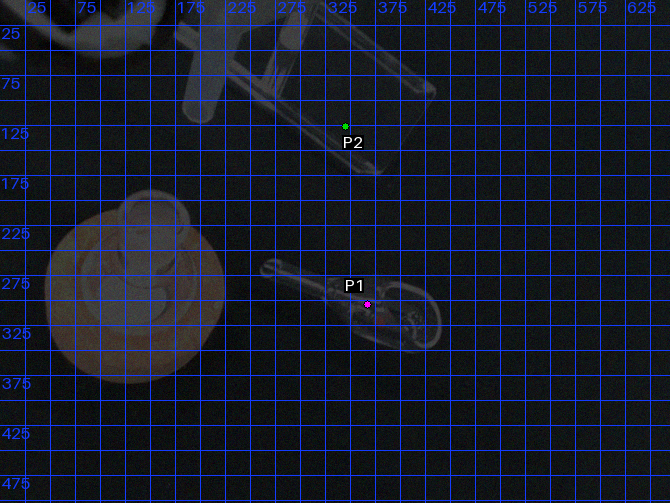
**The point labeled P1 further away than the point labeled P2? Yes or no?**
No

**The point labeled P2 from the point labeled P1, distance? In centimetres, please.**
12.9 centimeters

